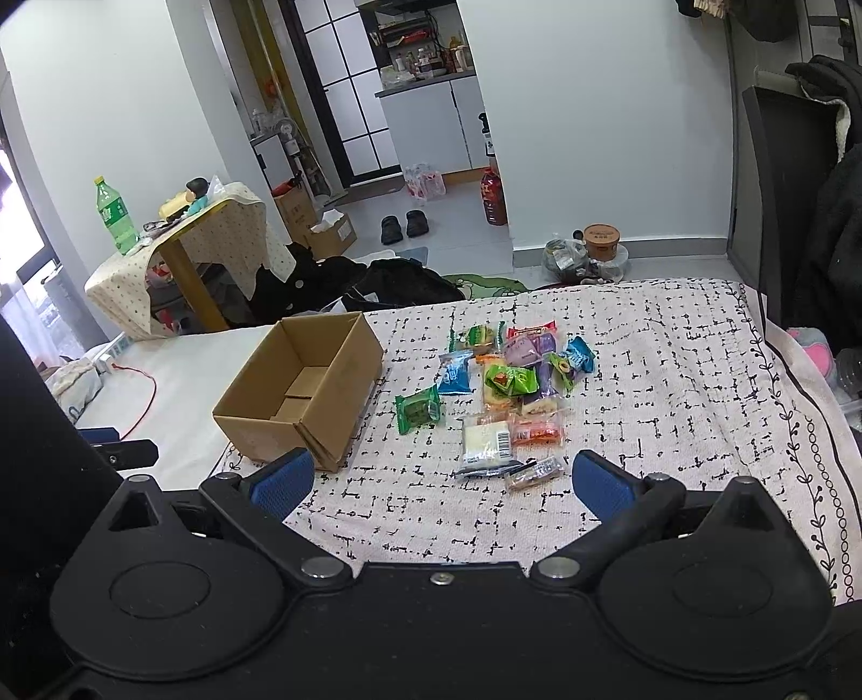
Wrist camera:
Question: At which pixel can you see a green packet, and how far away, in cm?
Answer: (418,411), 48 cm

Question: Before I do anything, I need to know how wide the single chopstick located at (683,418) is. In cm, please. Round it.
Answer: I don't see a single chopstick.

